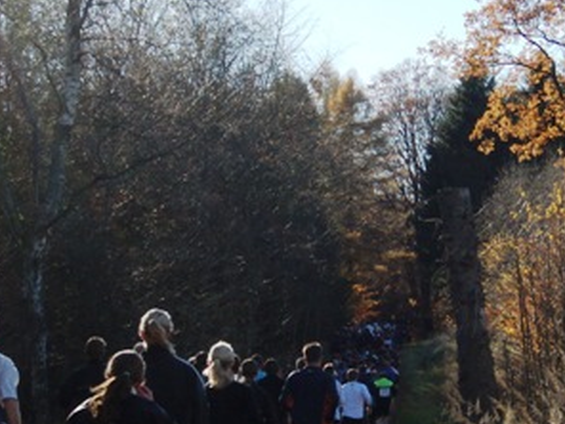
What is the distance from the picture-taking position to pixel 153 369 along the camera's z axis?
8587mm

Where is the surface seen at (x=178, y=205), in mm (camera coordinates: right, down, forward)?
(-2332, -150, 27435)

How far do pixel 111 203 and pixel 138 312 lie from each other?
259 centimetres

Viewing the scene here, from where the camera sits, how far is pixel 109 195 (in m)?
26.2

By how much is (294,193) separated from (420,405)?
8938mm

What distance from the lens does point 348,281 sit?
46253 millimetres

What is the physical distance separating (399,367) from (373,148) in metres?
15.4

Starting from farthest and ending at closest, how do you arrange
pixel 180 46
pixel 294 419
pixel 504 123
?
pixel 504 123, pixel 180 46, pixel 294 419

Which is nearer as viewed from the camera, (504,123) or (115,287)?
(115,287)

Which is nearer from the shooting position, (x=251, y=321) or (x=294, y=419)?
(x=294, y=419)

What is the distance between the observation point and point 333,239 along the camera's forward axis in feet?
132

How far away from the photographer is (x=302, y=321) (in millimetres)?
41161

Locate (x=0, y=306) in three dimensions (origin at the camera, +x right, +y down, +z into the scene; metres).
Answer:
(-5.05, 1.70, 22.16)

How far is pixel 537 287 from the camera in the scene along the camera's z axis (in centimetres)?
1679

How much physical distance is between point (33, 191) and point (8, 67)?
2.40 meters

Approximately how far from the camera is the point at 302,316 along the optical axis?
4079 centimetres

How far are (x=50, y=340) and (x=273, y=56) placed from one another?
36.6 ft

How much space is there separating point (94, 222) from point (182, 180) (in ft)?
10.3

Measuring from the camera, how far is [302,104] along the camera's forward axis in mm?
35031

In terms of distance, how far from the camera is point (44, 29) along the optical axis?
74.9ft

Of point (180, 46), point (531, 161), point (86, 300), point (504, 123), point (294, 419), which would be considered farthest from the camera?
point (531, 161)

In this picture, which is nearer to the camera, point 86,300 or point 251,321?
point 86,300

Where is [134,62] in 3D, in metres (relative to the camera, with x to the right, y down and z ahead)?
(-3.16, -3.21, 26.17)
